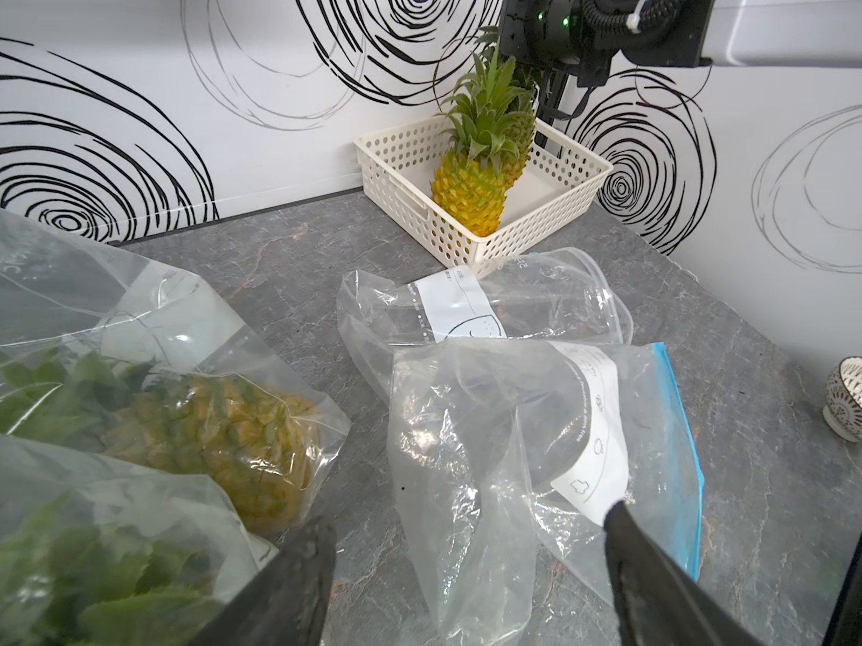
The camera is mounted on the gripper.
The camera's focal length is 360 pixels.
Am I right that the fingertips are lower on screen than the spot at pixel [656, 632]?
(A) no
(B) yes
A
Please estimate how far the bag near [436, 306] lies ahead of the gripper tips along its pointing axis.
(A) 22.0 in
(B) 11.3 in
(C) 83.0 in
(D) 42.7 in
B
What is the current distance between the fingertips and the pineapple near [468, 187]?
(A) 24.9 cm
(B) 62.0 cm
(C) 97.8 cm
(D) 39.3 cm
D
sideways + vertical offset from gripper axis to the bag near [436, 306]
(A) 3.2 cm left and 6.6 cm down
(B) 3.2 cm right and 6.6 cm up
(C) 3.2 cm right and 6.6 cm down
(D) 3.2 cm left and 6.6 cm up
A
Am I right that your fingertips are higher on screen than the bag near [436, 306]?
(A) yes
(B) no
B
